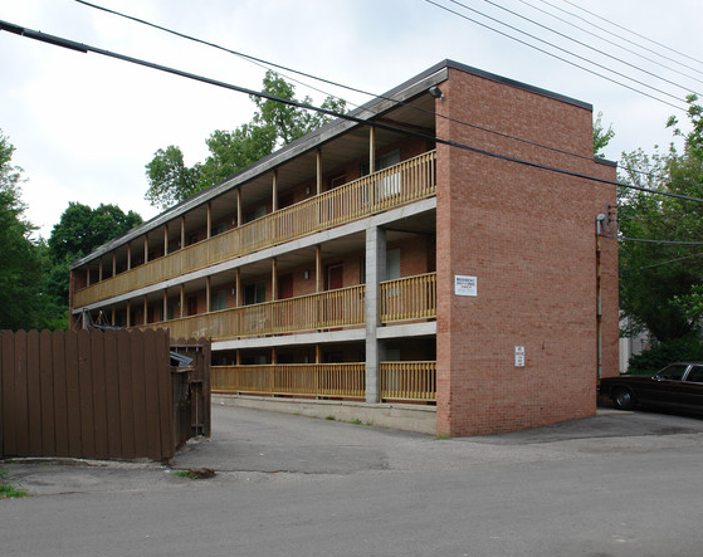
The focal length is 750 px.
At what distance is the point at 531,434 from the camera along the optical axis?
55.2 ft

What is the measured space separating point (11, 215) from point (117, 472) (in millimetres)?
20835

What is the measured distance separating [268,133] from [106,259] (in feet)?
41.1

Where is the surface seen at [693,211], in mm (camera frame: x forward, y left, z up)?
(24903, -11263, 2198)

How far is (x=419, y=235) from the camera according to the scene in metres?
20.8

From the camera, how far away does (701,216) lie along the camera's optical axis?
2422 cm

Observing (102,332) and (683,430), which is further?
(683,430)

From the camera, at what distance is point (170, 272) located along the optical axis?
3229 centimetres

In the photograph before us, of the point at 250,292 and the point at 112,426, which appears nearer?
the point at 112,426

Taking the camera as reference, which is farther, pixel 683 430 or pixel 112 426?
pixel 683 430

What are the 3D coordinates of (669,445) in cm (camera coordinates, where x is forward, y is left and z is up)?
(1528, -639, -336)

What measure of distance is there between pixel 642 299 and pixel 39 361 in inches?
907

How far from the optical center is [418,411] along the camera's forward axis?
17317 millimetres

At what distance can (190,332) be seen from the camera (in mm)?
30006

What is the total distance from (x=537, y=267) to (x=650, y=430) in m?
4.58

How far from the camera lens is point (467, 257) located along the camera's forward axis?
17170 millimetres

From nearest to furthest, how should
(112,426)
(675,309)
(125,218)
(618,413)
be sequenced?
(112,426)
(618,413)
(675,309)
(125,218)

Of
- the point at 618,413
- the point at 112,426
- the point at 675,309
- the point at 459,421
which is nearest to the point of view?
the point at 112,426

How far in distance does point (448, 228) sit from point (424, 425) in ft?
14.7

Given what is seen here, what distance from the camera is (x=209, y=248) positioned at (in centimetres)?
2902

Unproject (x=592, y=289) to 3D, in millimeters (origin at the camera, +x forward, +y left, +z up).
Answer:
(19935, -6356, -295)

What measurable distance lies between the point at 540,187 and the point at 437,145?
9.62 ft

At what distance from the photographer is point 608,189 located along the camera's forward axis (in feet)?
69.7
